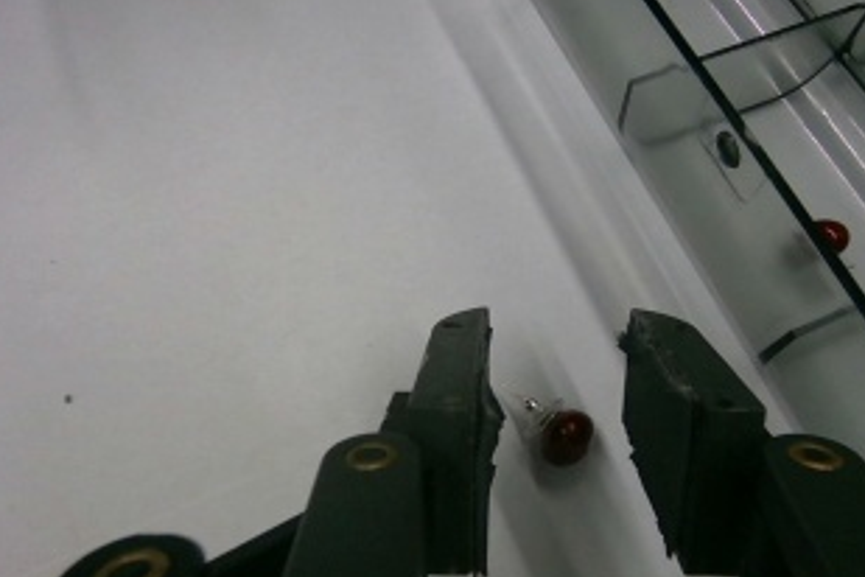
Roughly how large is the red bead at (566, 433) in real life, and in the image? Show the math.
Actual size ≈ 1.0 cm
Endpoints: (566, 410), (566, 463)
Size in pixels = 463 − 410 = 53 px
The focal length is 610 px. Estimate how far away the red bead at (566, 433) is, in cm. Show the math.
Distance = focal length × actual size ÷ size in pixels = 610 × 1.0 ÷ 53 = 11.5 cm
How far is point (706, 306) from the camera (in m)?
0.132
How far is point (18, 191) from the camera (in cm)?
14.1
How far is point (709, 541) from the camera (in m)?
0.070
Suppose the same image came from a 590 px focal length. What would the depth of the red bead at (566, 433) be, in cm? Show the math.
Distance = focal length × actual size ÷ size in pixels = 590 × 1.0 ÷ 53 = 11.1 cm
